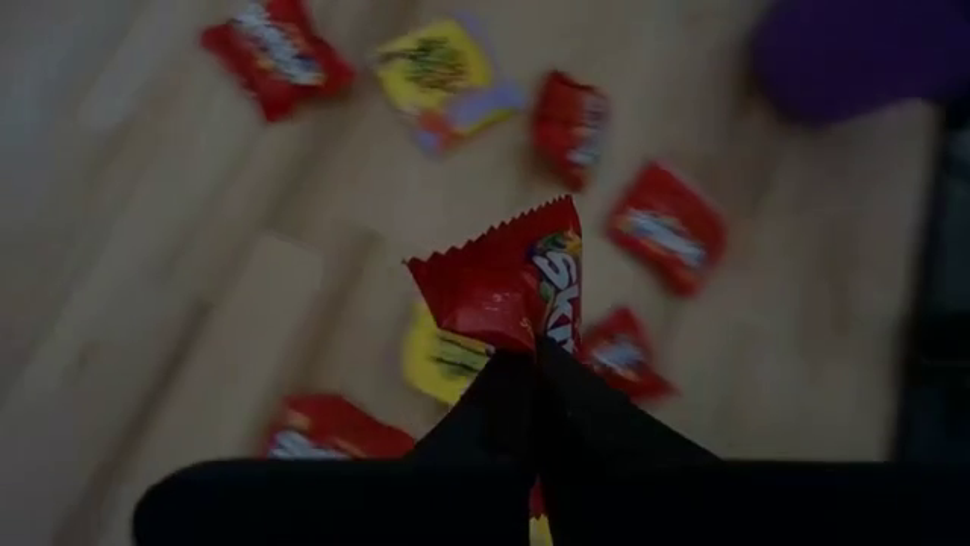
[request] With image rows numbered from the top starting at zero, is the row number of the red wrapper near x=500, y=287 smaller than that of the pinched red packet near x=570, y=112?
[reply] No
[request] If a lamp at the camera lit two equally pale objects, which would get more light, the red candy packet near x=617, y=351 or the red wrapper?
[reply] The red wrapper
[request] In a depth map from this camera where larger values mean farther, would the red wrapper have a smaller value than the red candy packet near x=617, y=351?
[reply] Yes
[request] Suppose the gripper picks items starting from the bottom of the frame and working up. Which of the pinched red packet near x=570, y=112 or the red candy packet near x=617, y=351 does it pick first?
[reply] The red candy packet
